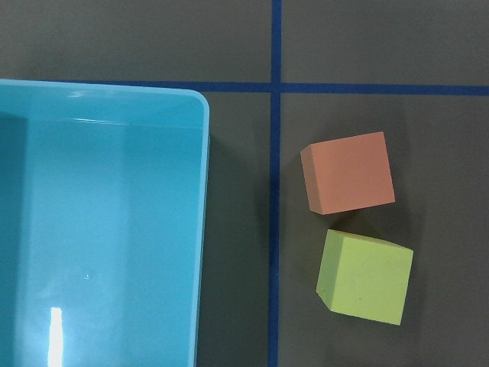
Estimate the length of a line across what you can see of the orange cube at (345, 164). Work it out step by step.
Actual span ≈ 6.1 cm
Edges: (341, 138), (353, 209)
Apparent span = sqrt((353 - 341)^2 + (209 - 138)^2) = 72 px
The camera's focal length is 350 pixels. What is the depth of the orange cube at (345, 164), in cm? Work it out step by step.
Distance = focal length * actual span / apparent span = 350 * 6.1 / 72 = 29.7 cm
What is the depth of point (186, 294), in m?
0.36
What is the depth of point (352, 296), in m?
0.30
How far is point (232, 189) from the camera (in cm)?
36.1
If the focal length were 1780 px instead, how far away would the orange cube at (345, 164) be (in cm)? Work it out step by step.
Distance = focal length * actual span / apparent span = 1780 * 6.1 / 72 = 150.8 cm
